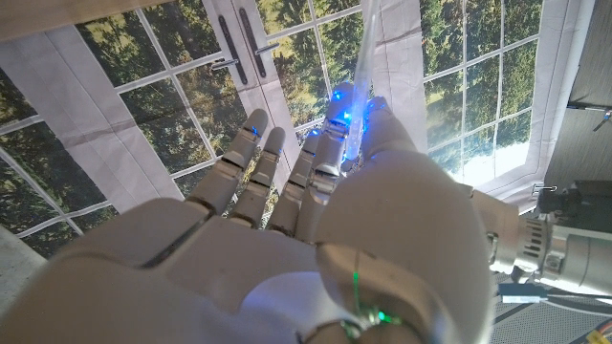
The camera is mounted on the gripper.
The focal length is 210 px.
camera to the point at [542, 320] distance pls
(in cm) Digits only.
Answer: 113.4
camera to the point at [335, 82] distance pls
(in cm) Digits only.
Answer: 54.1
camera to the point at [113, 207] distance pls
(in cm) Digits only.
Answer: 53.4
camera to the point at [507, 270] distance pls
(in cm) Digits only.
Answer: 18.4
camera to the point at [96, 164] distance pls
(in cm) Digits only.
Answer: 48.8
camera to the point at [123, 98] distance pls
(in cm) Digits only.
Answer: 45.3
